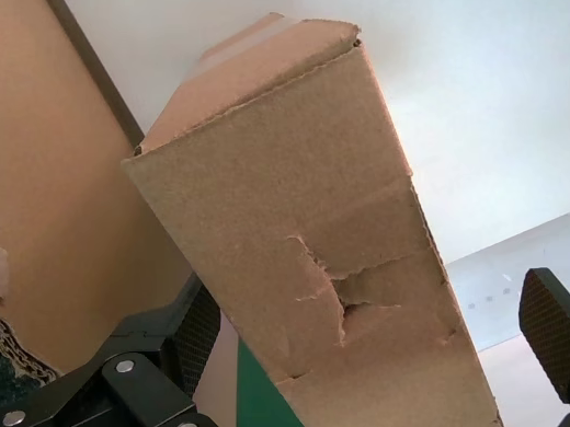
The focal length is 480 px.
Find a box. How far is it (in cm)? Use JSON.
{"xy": [268, 170], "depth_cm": 9.9}
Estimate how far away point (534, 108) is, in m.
0.36
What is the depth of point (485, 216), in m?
0.39
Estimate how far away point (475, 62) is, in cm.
33.7
